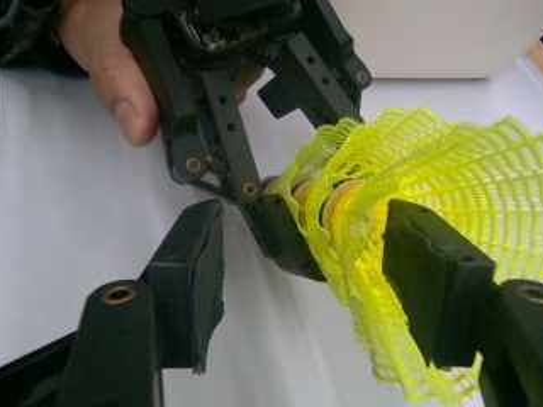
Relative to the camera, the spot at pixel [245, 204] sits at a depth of 5.3 in.
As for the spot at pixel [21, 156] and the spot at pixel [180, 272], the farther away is the spot at pixel [21, 156].
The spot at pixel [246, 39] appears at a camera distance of 5.2 in.
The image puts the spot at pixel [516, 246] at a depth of 4.6 in.
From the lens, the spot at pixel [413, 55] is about 11.3 in away.
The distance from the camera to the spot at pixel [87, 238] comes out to 7.2 in.
